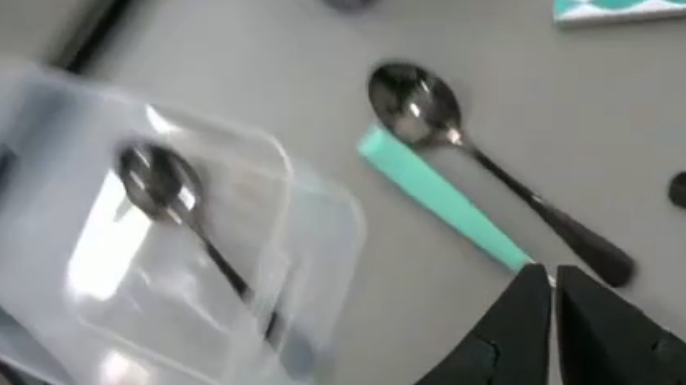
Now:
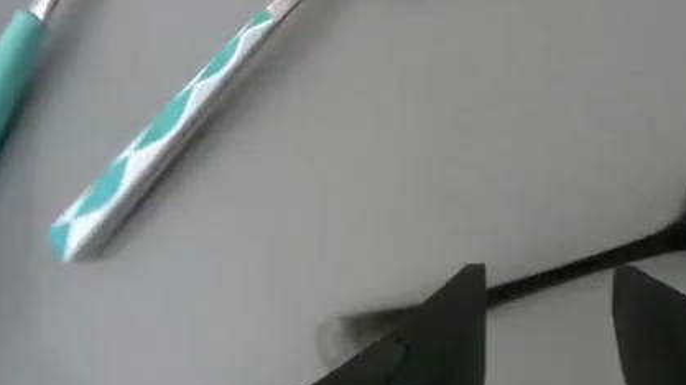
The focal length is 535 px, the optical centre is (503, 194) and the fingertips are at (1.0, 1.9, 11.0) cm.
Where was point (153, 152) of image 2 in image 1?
[671, 6]
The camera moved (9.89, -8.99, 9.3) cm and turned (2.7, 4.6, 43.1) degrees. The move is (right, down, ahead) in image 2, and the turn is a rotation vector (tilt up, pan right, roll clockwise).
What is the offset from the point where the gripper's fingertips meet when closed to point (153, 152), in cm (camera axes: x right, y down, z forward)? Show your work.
In image 1: (671, 6)
Lens distortion: small
With the camera's turn undone = (671, 6) rotated by (-2.7, -4.6, -43.1) degrees = (468, -13)
Shift in x = 468 - 153 = 315 px
Pixels from centre = 468 - 503 = -35 px
Depth = (focal length * move right - pixels from centre * move ahead) / shift = (535 * 9.89 - (-35) * 9.3) / 315 = (5291.15 - (-325.5)) / 315 = 5616.65 / 315 = 17.8 cm
Right of the camera ~ -11.8 cm
Down from the camera ~ -1.4 cm
Offset = (right, down, depth) - fingertips = (-11.8, -1.4, 17.8) - (1.0, 1.9, 11.0) = (-12.8, -3.3, 6.8) cm
Is that point where the fingertips would close? no
